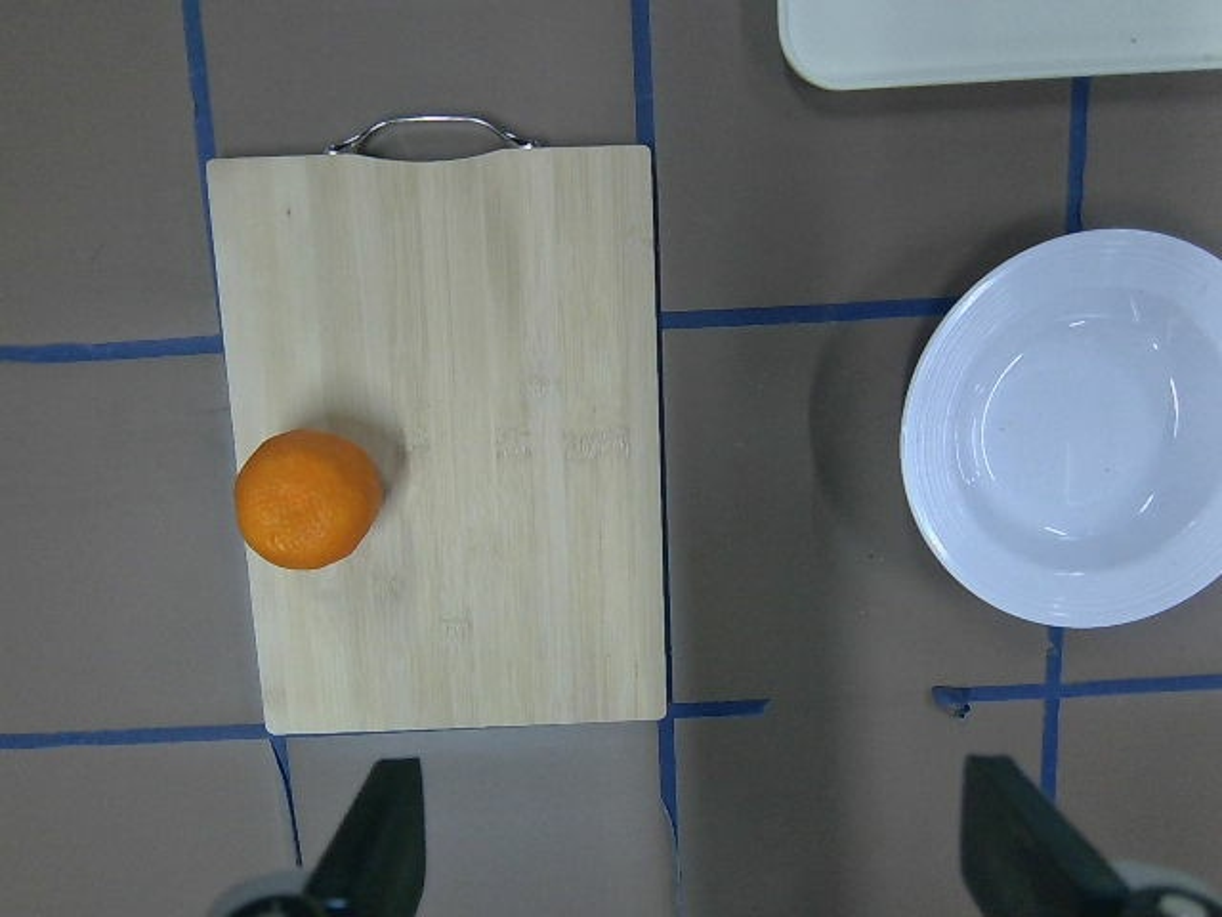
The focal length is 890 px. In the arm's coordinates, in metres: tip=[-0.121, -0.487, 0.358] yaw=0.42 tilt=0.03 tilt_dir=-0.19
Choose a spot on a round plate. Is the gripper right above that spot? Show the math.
Round plate: at (1062, 430)
Where the gripper would land: (628, 482)
Error right in the picture ~ 0.255 m
Error up in the picture ~ 0.024 m
Picture right, in the arm's axes = (cos(yaw), sin(yaw)) = (cos(0.42), sin(0.42)) = (0.913, 0.408)
Picture up, in the arm's axes = (-sin(yaw), cos(yaw)) = (-0.408, 0.913)
Move = error right * picture right + error up * picture up = 0.255 * (0.913, 0.408) + 0.024 * (-0.408, 0.913) = (0.223, 0.126) m
New position = tip + move = (-0.121, -0.487) + (0.223, 0.126) = (0.102, -0.361) m
Distance to move = sqrt(0.223**2 + 0.126**2) = 0.256 m
Lined up (within 0.02 m)? 0.256 >= 0.02, so no
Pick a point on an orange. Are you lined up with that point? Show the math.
Orange: at (308, 491)
Where the gripper would land: (628, 482)
Error right in the picture ~ -0.161 m
Error up in the picture ~ 0.010 m
Picture right, in the arm's axes = (cos(yaw), sin(yaw)) = (cos(0.42), sin(0.42)) = (0.913, 0.408)
Picture up, in the arm's axes = (-sin(yaw), cos(yaw)) = (-0.408, 0.913)
Move = error right * picture right + error up * picture up = -0.161 * (0.913, 0.408) + 0.010 * (-0.408, 0.913) = (-0.151, -0.057) m
New position = tip + move = (-0.121, -0.487) + (-0.151, -0.057) = (-0.272, -0.544) m
Distance to move = sqrt((-0.151)**2 + (-0.057)**2) = 0.161 m
Lined up (within 0.02 m)? 0.161 >= 0.02, so no
